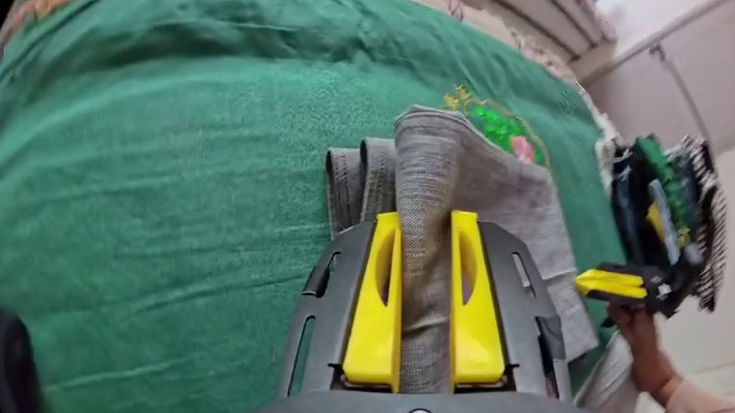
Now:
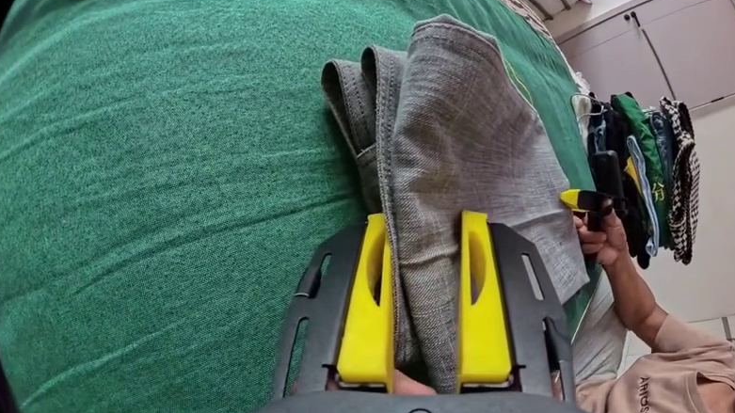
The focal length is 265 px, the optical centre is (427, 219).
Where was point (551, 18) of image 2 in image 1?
[579, 58]
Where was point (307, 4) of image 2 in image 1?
[320, 84]
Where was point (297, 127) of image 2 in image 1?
[306, 205]
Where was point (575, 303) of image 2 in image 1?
[583, 361]
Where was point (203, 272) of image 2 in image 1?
[224, 319]
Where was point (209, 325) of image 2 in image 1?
[224, 358]
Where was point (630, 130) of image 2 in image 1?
[653, 175]
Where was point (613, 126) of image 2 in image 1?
[636, 171]
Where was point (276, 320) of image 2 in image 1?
[276, 363]
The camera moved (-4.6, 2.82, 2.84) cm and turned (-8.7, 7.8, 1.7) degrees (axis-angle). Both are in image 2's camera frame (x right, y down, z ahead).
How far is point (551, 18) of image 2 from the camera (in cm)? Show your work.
In image 1: (579, 58)
Lens distortion: too large to triangulate
Depth by eye ≈ 219.0 cm
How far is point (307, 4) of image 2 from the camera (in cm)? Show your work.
In image 1: (320, 84)
Lens distortion: too large to triangulate
Depth by eye ≈ 21.1 cm
